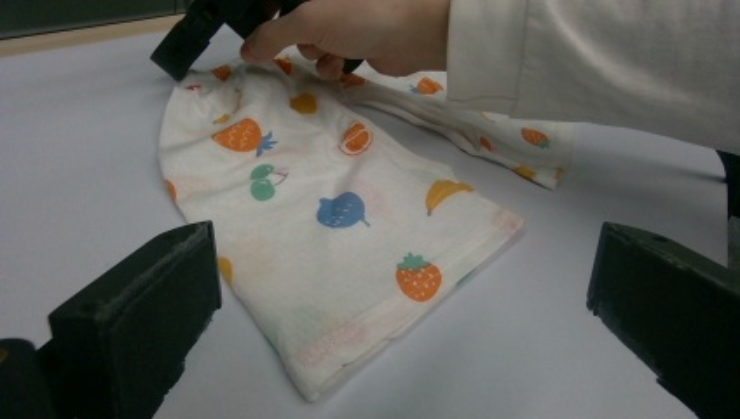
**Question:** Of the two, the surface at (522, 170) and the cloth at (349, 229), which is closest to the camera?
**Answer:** cloth at (349, 229)

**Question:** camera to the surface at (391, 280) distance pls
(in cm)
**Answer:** 19.0

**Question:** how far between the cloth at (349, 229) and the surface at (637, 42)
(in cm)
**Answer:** 18.0

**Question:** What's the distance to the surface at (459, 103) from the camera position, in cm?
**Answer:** 25.1

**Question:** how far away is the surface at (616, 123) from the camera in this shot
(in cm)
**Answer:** 22.2

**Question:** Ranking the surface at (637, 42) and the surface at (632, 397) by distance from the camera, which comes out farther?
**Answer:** surface at (637, 42)

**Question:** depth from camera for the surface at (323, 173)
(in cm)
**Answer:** 24.3

